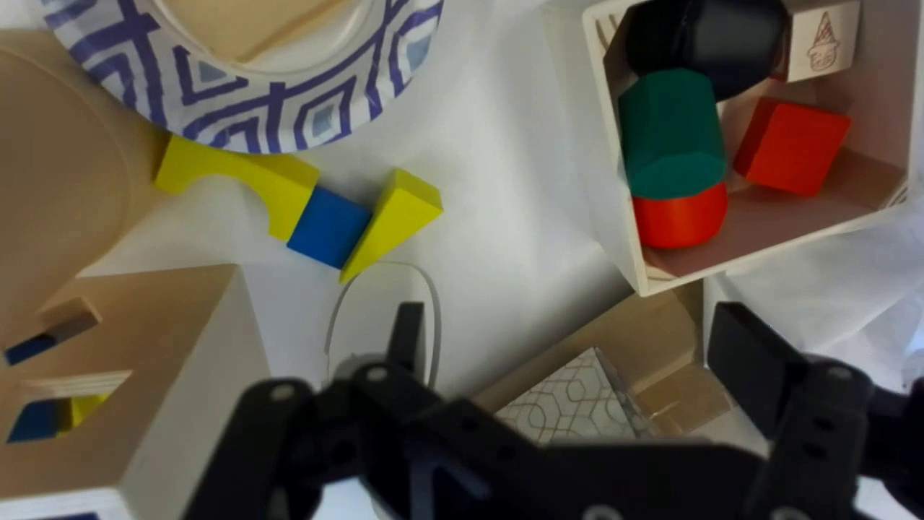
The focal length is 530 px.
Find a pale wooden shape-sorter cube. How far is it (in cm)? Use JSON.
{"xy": [167, 354], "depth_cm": 20.6}
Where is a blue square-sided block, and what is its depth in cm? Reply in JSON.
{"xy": [330, 227], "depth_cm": 25.6}
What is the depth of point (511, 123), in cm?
26.8
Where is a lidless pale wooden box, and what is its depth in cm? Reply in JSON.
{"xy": [779, 244], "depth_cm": 24.8}
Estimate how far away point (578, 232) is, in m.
0.30
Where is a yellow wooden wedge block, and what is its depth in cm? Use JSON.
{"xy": [397, 217], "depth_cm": 24.9}
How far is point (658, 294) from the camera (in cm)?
29.5
